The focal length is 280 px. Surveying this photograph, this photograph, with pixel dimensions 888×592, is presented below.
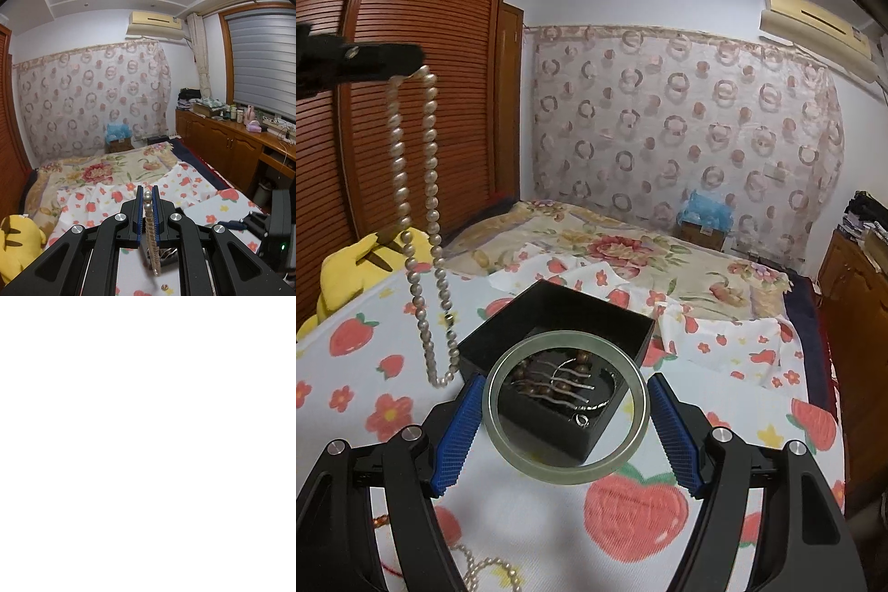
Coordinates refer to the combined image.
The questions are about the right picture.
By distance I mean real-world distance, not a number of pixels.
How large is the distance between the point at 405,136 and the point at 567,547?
112.0 centimetres

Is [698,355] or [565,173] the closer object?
[698,355]

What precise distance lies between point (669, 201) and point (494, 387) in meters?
2.01

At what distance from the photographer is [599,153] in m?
1.89

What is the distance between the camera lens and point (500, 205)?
4.105 ft

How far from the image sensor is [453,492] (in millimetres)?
154

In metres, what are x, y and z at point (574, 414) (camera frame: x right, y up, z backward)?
(-0.013, -0.098, -0.219)

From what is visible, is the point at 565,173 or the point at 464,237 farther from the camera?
the point at 565,173

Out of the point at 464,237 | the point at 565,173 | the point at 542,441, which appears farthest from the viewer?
the point at 565,173

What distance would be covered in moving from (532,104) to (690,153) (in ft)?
4.16

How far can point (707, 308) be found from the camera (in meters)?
0.86

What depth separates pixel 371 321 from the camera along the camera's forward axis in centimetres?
29.4

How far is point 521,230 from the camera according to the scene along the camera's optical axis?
1.13 m

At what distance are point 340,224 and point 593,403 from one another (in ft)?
3.12

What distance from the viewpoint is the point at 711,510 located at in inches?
1.73

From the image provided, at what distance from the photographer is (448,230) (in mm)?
1053

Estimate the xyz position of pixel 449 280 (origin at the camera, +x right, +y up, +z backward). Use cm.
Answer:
(-21.2, 2.4, -38.0)
